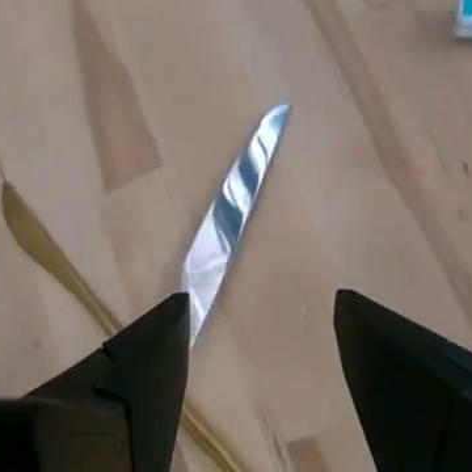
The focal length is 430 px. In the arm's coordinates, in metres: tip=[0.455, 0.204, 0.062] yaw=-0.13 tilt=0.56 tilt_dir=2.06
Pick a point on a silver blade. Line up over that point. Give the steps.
Silver blade: at (211, 251)
Going straight down, the gripper lands at: (305, 296)
Gap right in the image ≈ -0.039 m
Gap up in the image ≈ 0.018 m
Image right, in the arm's axes = (cos(yaw), sin(yaw)) = (cos(-0.13), sin(-0.13)) = (0.992, -0.130)
Image up, in the arm's axes = (-sin(yaw), cos(yaw)) = (0.130, 0.992)
Move = gap right × image right + gap up × image up = -0.039 × (0.992, -0.130) + 0.018 × (0.130, 0.992) = (-0.036, 0.023) m
New position = tip + move = (0.455, 0.204) + (-0.036, 0.023) = (0.419, 0.227) m
Length of the move = √((-0.036)² + 0.023²) = 0.043 m
Already lined up (within 0.02 m)? 0.043 ≥ 0.02, so no
